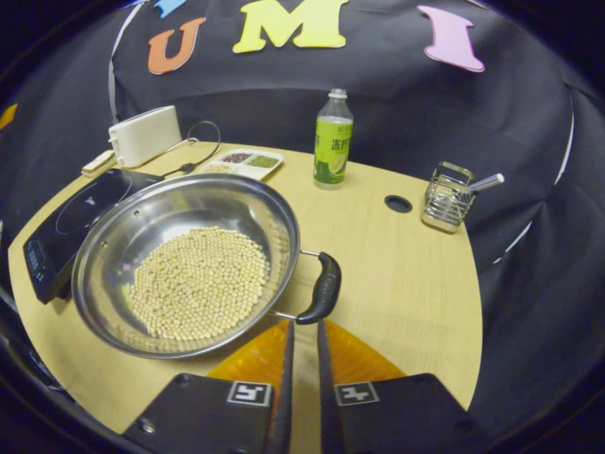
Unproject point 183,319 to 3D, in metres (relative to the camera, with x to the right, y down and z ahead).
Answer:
(-0.126, 0.109, 0.195)

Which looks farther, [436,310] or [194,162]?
[194,162]

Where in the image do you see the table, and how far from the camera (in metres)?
[408,307], 0.234 metres

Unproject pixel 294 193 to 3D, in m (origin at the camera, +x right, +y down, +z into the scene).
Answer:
(-0.015, -0.070, 0.417)

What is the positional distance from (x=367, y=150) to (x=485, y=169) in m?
0.38

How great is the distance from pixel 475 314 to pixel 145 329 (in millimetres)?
407

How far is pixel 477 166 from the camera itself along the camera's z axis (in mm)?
497

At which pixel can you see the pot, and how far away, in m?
(186, 262), 0.257 m

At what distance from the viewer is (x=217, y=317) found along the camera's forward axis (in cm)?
20.1

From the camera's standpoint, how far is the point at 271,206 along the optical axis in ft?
0.87

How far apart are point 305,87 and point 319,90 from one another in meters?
0.04

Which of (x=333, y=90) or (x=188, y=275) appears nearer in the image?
(x=188, y=275)

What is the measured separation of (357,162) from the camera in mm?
643

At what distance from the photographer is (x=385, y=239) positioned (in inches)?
12.88

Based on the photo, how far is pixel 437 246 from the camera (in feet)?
1.04

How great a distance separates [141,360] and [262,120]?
725 millimetres

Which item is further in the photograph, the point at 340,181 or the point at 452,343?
the point at 340,181

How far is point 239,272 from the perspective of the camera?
0.25 metres

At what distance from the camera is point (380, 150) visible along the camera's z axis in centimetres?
59.7
